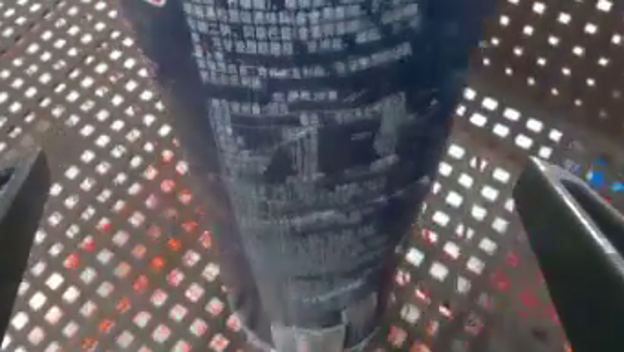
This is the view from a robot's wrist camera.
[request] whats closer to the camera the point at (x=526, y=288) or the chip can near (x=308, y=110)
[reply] chip can near (x=308, y=110)
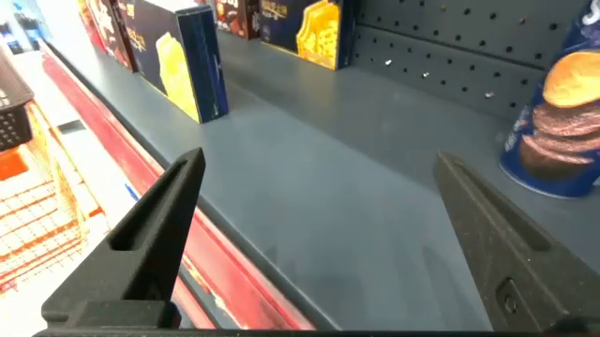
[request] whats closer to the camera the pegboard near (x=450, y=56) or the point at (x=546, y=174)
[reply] point at (x=546, y=174)
